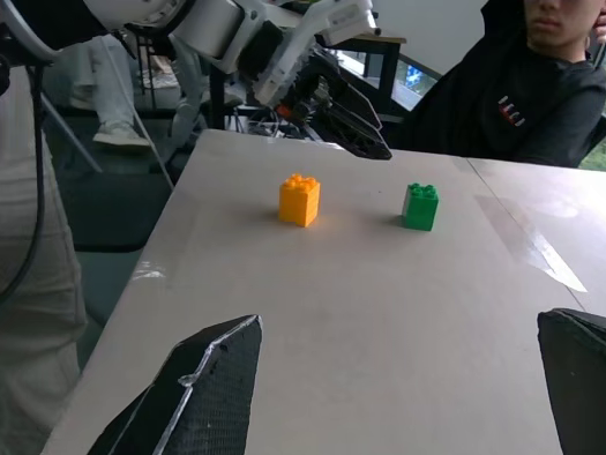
is the yellow cube thinner than 20 mm across Answer: nope
